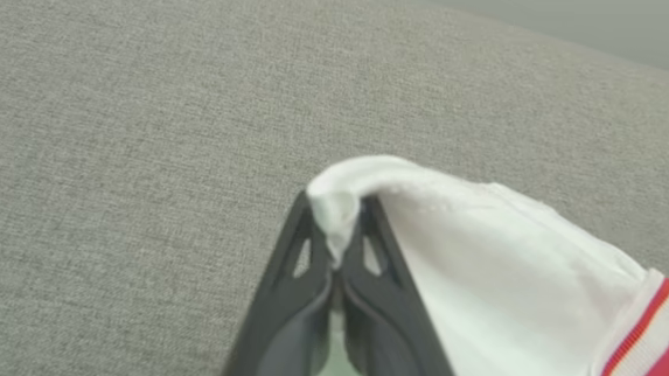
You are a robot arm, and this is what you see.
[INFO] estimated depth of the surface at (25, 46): 9.6 in
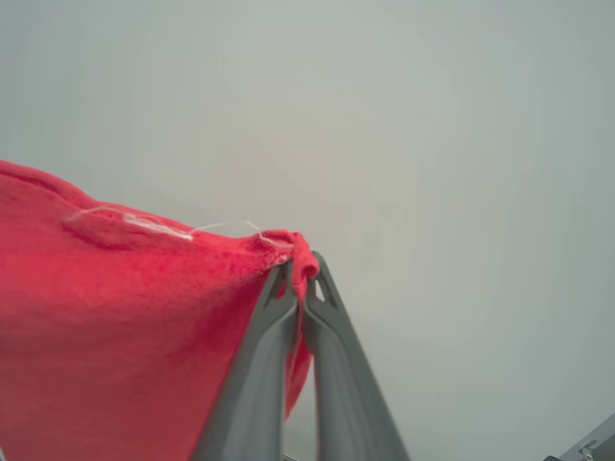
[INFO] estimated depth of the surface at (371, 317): 18.9 in
